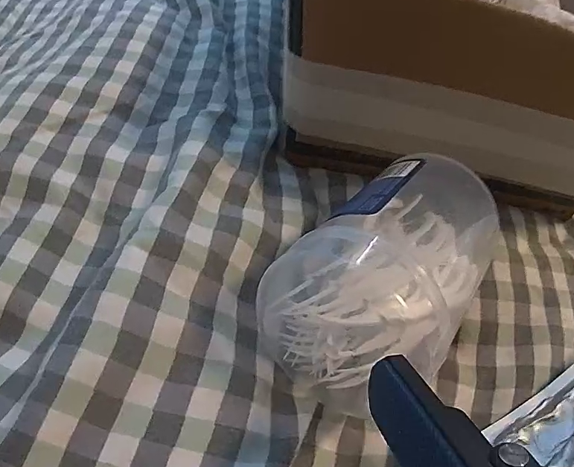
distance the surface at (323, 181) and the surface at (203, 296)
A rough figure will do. 96 millimetres
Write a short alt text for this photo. Clear plastic container on checked fabric
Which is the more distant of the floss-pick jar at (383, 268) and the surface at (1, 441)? the floss-pick jar at (383, 268)
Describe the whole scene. A rumpled cloth with a checked pattern in grey, white and pale green covers the surface. A see-through container with a blue label lies on it, holding many thin white pieces, and a brown box with a pale band stands behind it. A dark gripper finger reaches in from the bottom edge, and something shiny and silvery is partly visible in the lower right corner.
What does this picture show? A clear plastic container full of thin white plastic pieces lies on its side on a checked cloth, next to a cardboard box.
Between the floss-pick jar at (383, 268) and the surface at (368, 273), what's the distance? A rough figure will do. 5 millimetres
